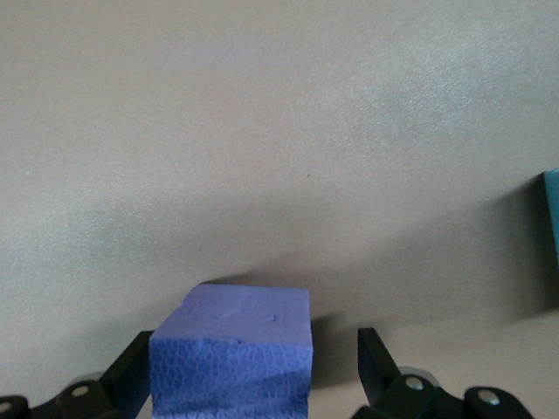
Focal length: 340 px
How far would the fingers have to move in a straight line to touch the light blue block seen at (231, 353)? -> Approximately 2 in
